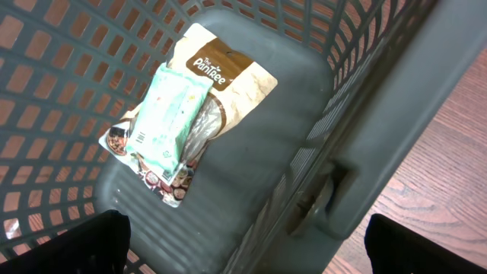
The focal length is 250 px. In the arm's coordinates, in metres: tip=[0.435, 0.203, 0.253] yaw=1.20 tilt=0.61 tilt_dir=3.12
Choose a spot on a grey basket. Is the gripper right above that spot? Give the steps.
Grey basket: pixel (275, 164)
Where the gripper would land: (284, 184)
Error right in the picture ≈ -0.012 m
Error up in the picture ≈ 0.025 m
Picture right, in the arm's axes = (cos(yaw), sin(yaw)) = (cos(1.20), sin(1.20)) = (0.362, 0.932)
Picture up, in the arm's axes = (-sin(yaw), cos(yaw)) = (-0.932, 0.362)
Move = error right · picture right + error up · picture up = -0.012 · (0.362, 0.932) + 0.025 · (-0.932, 0.362) = (-0.028, -0.002) m
Target = tip + move = (0.435, 0.203) + (-0.028, -0.002) = (0.407, 0.201) m
Length of the move = √((-0.028)² + (-0.002)²) = 0.028 m
Lined up (within 0.02 m)? 0.028 ≥ 0.02, so no
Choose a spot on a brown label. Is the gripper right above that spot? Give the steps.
Brown label: pixel (217, 63)
Where the gripper would land: (284, 184)
Error right in the picture ≈ -0.084 m
Error up in the picture ≈ 0.154 m
Picture right, in the arm's axes = (cos(yaw), sin(yaw)) = (cos(1.20), sin(1.20)) = (0.362, 0.932)
Picture up, in the arm's axes = (-sin(yaw), cos(yaw)) = (-0.932, 0.362)
Move = error right · picture right + error up · picture up = -0.084 · (0.362, 0.932) + 0.154 · (-0.932, 0.362) = (-0.174, -0.023) m
Target = tip + move = (0.435, 0.203) + (-0.174, -0.023) = (0.261, 0.180) m
Length of the move = √((-0.174)² + (-0.023)²) = 0.176 m
Lined up (within 0.02 m)? 0.176 ≥ 0.02, so no
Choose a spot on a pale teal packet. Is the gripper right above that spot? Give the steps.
Pale teal packet: pixel (178, 90)
Where the gripper would land: (284, 184)
Error right in the picture ≈ -0.122 m
Error up in the picture ≈ 0.112 m
Picture right, in the arm's axes = (cos(yaw), sin(yaw)) = (cos(1.20), sin(1.20)) = (0.362, 0.932)
Picture up, in the arm's axes = (-sin(yaw), cos(yaw)) = (-0.932, 0.362)
Move = error right · picture right + error up · picture up = -0.122 · (0.362, 0.932) + 0.112 · (-0.932, 0.362) = (-0.149, -0.073) m
Target = tip + move = (0.435, 0.203) + (-0.149, -0.073) = (0.286, 0.130) m
Length of the move = √((-0.149)² + (-0.073)²) = 0.166 m
Lined up (within 0.02 m)? 0.166 ≥ 0.02, so no
